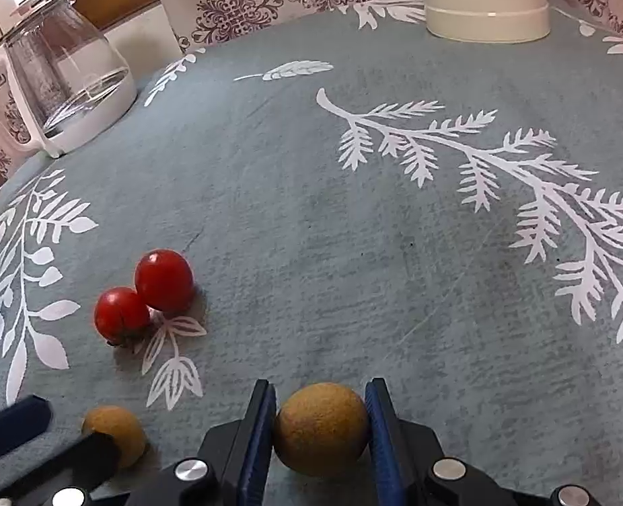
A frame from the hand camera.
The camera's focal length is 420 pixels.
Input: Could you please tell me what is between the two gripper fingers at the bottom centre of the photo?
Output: A round brown object is between the two gripper fingers.
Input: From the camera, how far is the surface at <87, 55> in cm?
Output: About 42.8 cm from the camera.
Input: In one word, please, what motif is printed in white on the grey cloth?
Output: Leaves
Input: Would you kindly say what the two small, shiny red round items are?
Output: Cherry tomatoes
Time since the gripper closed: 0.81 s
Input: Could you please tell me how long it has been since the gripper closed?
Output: It has been 0.81 s since the gripper closed.
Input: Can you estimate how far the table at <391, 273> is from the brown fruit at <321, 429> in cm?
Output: About 7.9 cm, straight-line.
